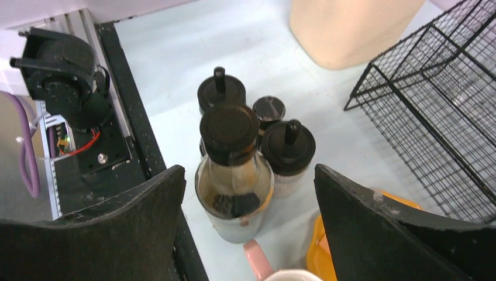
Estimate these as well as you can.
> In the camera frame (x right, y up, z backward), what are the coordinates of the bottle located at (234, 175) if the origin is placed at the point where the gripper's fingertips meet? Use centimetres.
(-0.9, -0.4, -0.5)
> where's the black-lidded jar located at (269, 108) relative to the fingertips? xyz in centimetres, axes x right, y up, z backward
(2.4, 5.8, -16.1)
